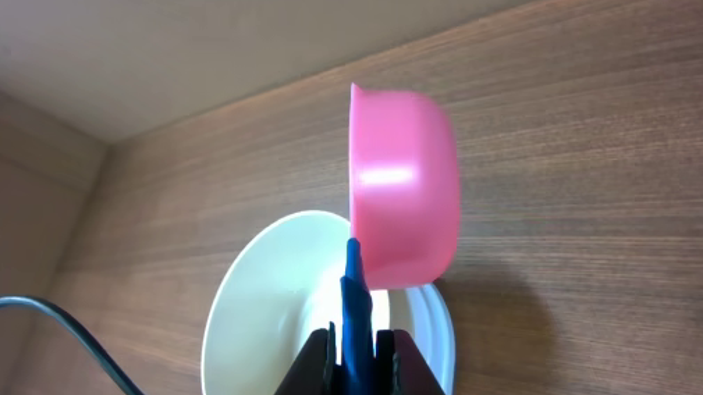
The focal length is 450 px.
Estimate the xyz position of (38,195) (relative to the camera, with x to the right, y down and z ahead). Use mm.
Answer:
(-597, -4, 870)

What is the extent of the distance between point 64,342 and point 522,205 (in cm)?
74.3

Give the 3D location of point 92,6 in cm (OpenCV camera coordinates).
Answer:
(-31.9, -23.7, 55.6)

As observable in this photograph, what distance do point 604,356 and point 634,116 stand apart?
0.168m

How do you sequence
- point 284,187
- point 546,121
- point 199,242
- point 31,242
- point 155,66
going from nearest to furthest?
point 546,121, point 284,187, point 199,242, point 155,66, point 31,242

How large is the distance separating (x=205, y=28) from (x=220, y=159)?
0.184m

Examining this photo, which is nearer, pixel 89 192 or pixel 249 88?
pixel 249 88

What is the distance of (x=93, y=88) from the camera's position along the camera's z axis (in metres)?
0.754

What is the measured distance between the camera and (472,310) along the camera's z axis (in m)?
0.334

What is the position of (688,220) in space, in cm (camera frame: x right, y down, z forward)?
(20.7, 1.4, 27.0)

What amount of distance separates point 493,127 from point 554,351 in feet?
0.613

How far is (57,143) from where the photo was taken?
0.901 meters

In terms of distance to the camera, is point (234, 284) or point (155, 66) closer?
point (234, 284)

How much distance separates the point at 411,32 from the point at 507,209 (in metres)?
0.244

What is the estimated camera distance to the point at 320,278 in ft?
1.225

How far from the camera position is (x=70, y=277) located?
82.4 cm

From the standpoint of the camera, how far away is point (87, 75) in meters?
0.720

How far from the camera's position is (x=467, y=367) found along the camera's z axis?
0.320 m

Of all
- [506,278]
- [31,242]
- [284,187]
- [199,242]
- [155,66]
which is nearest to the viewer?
[506,278]

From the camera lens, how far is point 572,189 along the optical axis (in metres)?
0.322

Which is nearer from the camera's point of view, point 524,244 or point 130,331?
point 524,244

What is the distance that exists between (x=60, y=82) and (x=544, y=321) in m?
0.815

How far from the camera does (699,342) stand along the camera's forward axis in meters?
0.245
